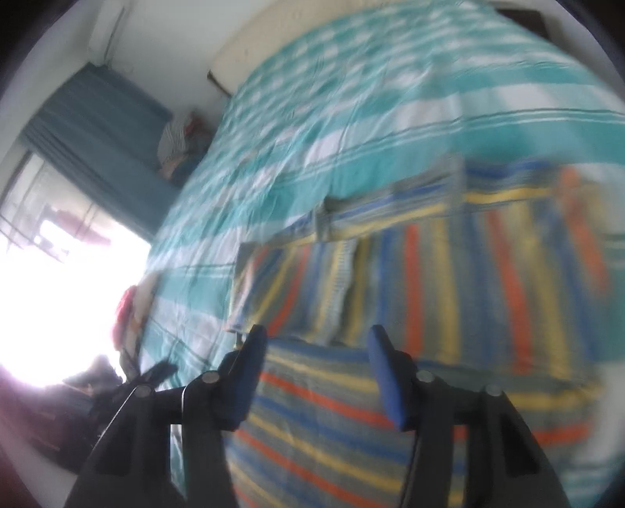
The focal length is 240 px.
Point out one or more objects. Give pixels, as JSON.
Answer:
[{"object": "curtained window", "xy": [78, 164]}]

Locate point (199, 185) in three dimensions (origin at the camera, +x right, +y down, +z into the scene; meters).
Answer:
(-0.547, -0.396, 1.004)

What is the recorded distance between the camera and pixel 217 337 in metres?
0.34

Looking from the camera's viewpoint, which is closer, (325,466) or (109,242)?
(325,466)

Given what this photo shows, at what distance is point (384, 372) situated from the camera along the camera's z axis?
8.6cm

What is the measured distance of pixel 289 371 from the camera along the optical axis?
0.755 ft

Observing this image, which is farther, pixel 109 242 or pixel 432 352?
pixel 109 242

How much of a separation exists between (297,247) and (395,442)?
241mm

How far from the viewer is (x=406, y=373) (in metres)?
0.08

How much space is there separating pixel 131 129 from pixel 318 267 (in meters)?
2.44

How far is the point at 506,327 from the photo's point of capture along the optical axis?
0.13m

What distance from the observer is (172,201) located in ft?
5.69

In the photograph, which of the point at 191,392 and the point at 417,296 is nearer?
the point at 191,392

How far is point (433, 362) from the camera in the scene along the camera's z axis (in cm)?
15.2

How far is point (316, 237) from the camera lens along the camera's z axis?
0.940ft

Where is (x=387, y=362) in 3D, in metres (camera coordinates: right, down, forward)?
(0.028, 0.037, 0.086)

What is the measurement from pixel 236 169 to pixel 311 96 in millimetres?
350

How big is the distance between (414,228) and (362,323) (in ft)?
0.32
